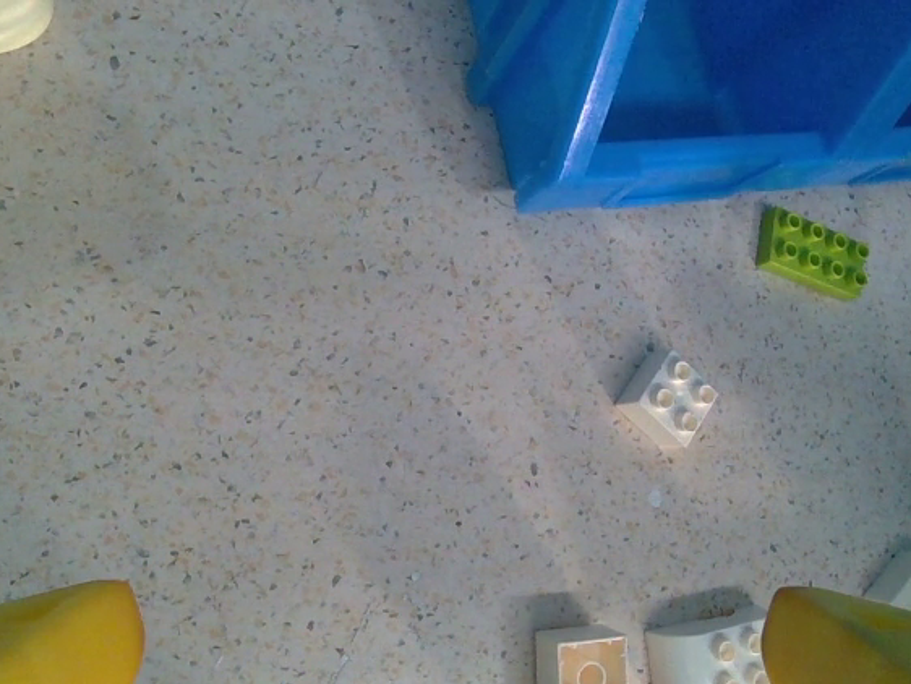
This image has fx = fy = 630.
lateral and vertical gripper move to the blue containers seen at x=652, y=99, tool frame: 10.0 centimeters to the right; 5.9 centimeters up
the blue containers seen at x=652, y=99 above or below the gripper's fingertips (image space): above
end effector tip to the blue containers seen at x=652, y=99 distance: 30.3 centimeters
